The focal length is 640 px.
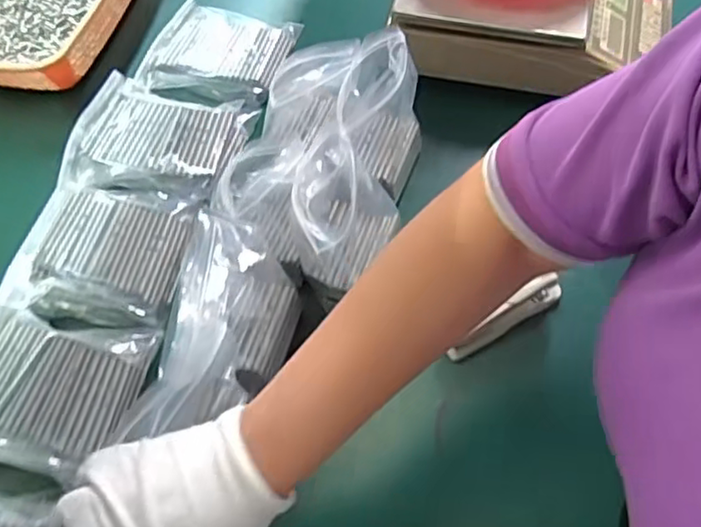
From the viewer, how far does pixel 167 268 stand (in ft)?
2.05

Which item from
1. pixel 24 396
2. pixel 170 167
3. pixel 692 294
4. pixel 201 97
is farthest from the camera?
pixel 201 97

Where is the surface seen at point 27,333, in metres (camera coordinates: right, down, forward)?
(-0.272, 0.055, 0.605)

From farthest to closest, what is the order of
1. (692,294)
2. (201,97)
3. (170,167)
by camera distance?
(201,97) > (170,167) > (692,294)

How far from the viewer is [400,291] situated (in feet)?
1.24

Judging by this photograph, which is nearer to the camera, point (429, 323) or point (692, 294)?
point (692, 294)

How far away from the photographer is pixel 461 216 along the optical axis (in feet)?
1.19

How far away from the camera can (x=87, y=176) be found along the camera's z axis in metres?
0.69

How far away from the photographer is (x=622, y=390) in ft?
1.05

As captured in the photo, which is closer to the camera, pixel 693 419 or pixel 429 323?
pixel 693 419

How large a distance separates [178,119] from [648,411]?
0.55 meters

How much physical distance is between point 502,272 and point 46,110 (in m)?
0.64

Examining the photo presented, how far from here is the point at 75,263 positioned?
635mm

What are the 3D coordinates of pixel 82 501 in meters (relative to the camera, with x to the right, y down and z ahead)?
(-0.142, 0.125, 0.391)

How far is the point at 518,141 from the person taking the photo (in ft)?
1.08

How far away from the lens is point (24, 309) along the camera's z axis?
2.068ft

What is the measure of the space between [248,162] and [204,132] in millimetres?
119

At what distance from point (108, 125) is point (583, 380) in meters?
0.54

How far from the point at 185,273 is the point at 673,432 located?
37.9 cm

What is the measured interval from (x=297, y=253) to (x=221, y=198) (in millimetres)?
86

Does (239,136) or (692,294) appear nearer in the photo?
(692,294)

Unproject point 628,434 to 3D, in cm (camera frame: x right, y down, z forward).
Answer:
(13.9, 8.4, 31.7)

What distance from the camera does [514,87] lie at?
0.68 m
